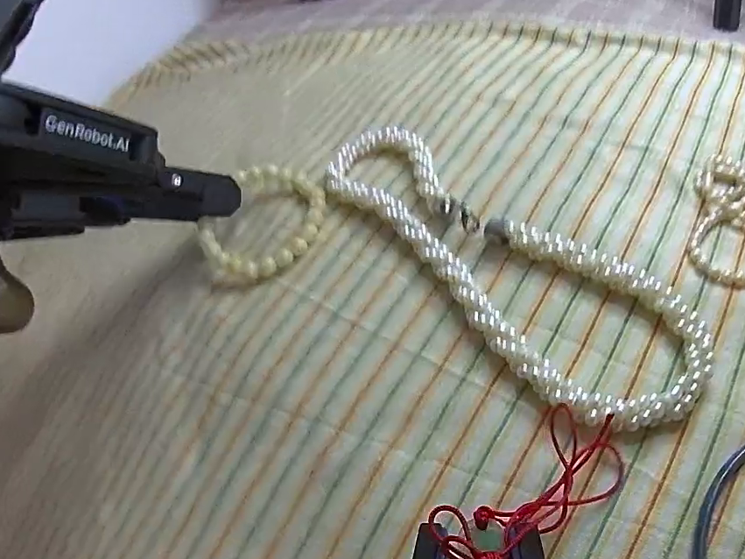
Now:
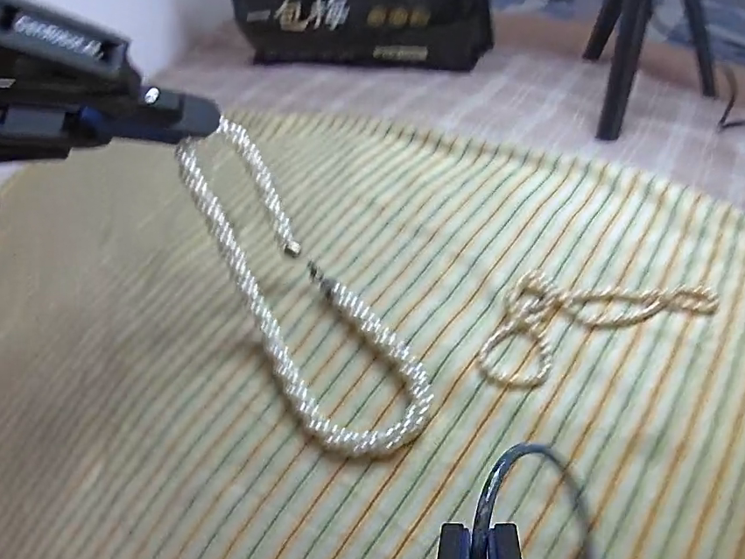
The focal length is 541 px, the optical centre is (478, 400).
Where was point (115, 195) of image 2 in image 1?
[170, 144]
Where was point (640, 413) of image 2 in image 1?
out of view
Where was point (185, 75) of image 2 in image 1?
[222, 27]
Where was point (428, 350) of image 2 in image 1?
[627, 247]
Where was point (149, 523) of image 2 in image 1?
[278, 517]
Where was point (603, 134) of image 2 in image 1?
[722, 24]
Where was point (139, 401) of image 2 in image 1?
[240, 360]
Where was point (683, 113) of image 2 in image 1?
out of view
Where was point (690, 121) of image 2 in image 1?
out of view
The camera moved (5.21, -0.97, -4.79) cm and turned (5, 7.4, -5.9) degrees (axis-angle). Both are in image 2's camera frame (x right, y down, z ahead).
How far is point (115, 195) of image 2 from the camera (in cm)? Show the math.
In image 1: (170, 144)
Lens distortion: too large to triangulate
Depth by eye ≈ 30.8 cm
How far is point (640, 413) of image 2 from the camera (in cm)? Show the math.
In image 1: out of view, so can't triangulate
Depth by eye ≈ 20.8 cm
